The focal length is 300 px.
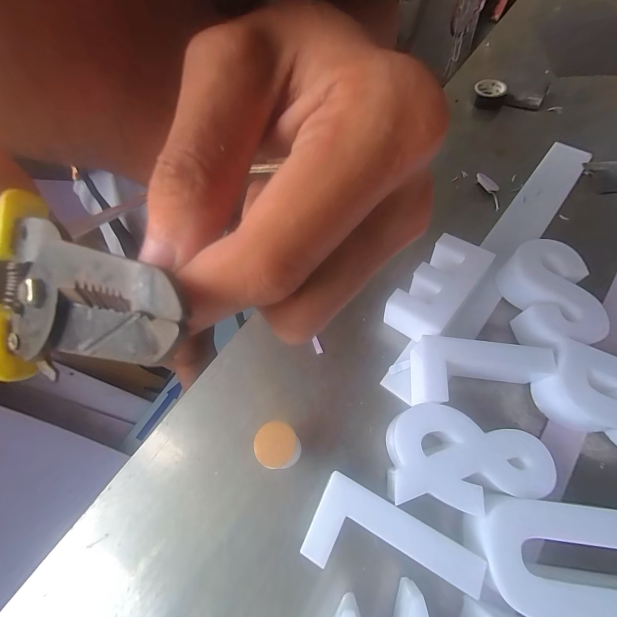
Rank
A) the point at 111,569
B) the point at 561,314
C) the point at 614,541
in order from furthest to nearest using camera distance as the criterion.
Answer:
the point at 561,314 > the point at 111,569 > the point at 614,541

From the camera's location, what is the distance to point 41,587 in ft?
0.78

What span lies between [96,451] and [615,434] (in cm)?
132.1

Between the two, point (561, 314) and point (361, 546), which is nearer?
point (361, 546)

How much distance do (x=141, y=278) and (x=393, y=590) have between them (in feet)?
0.94

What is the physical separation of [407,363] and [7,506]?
1131mm

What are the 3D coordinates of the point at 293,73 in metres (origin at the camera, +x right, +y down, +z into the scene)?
(-0.004, -0.057, 0.074)

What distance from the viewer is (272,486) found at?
262 millimetres

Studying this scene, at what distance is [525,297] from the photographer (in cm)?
29.5

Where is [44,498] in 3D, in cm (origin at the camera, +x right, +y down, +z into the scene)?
(-76.2, 54.9, 87.6)

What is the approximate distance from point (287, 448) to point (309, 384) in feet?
0.24

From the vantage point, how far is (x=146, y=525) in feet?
0.84

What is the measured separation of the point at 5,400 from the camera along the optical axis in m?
0.73

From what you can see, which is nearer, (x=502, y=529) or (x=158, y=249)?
(x=158, y=249)

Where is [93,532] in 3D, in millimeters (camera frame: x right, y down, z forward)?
(-177, 185, 251)

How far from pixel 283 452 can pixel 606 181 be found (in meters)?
0.54

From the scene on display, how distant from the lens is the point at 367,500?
0.22m

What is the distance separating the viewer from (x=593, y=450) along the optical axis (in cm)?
26.1

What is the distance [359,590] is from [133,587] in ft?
0.57

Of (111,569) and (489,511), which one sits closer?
(489,511)

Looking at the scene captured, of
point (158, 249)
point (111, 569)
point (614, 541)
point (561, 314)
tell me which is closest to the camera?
point (158, 249)

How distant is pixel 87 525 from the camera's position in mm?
253

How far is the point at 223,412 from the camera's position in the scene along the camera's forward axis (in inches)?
11.58
